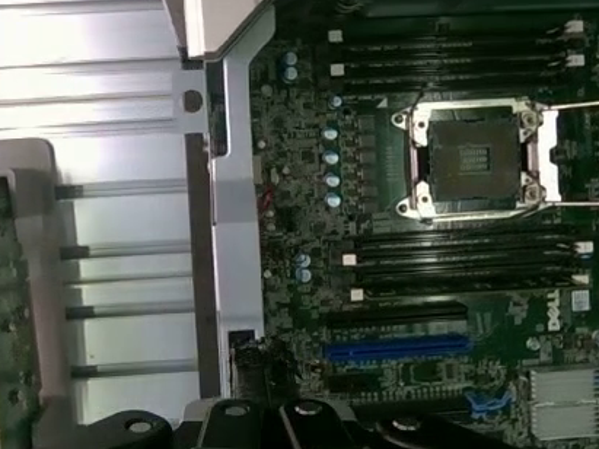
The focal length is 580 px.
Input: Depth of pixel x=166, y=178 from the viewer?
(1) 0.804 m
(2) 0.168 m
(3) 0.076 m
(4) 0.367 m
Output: (4)
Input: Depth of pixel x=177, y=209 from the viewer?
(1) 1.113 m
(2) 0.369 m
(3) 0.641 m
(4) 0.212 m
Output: (2)
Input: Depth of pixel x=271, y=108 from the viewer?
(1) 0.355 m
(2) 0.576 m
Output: (1)
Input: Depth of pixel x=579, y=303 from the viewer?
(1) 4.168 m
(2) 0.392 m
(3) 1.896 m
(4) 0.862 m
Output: (2)
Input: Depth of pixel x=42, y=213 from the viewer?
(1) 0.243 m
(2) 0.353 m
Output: (2)
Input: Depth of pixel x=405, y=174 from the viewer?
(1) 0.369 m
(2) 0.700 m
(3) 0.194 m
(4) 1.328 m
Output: (1)
